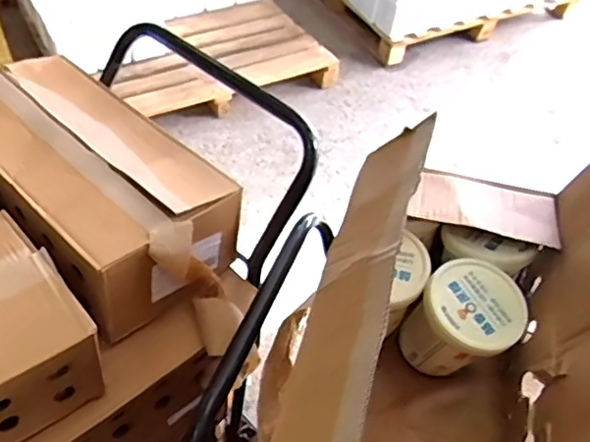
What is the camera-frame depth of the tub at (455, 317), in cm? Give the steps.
Opposite edges: (401, 325), (528, 325)
Actual size across the line of sight ≈ 15.7 cm
Apparent size = 528 - 401 = 127 px
Focal length ≈ 590 px
Distance = focal length · actual size / apparent size = 590 · 15.7 / 127 = 72.9 cm
